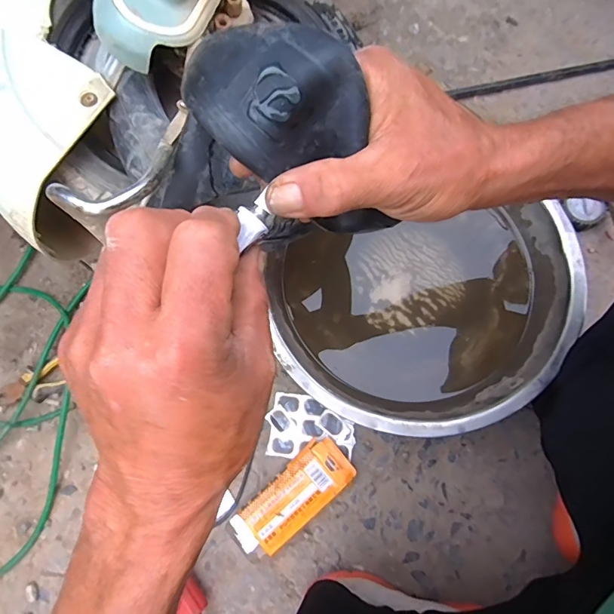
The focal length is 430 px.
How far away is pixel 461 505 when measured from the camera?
0.64m

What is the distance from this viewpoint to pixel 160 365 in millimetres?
150

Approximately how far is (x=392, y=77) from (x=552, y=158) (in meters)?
0.10

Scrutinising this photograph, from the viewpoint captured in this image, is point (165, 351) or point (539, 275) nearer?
point (165, 351)

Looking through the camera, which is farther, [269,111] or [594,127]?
[594,127]

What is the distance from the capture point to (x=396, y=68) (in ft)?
0.67

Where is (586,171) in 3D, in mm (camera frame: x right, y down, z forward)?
(158, -77, 246)

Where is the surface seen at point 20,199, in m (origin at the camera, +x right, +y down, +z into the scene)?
(-0.228, -0.086, 0.346)

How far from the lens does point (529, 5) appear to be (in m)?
0.82

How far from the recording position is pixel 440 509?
0.64 metres

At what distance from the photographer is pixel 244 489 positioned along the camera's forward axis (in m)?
0.64

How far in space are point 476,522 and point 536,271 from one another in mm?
371

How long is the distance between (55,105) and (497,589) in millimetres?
780

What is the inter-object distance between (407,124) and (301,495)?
550mm

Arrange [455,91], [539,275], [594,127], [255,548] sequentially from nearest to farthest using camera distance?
[594,127] → [539,275] → [255,548] → [455,91]

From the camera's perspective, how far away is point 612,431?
377 mm

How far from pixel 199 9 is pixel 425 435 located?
44.9cm

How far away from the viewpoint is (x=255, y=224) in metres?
0.21

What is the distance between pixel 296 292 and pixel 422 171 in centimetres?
40.1

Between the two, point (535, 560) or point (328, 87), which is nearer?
point (328, 87)

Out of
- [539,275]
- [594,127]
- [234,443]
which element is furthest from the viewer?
[539,275]

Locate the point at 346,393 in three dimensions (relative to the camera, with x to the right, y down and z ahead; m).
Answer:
(0.046, 0.100, 0.505)

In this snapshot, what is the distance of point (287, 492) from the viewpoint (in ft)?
2.03
